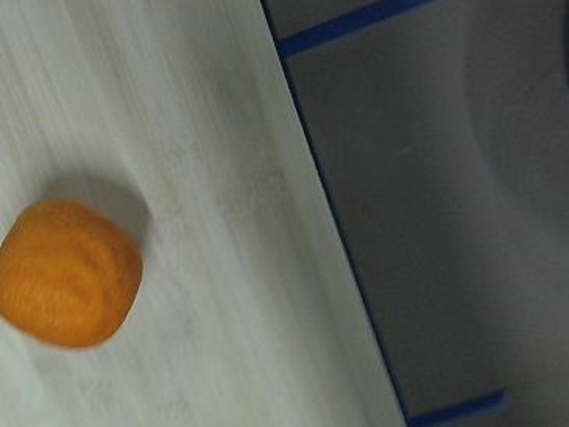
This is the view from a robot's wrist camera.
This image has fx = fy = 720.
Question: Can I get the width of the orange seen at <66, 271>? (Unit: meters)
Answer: 0.064 meters.

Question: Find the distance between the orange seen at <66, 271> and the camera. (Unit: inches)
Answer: 12.3 inches.

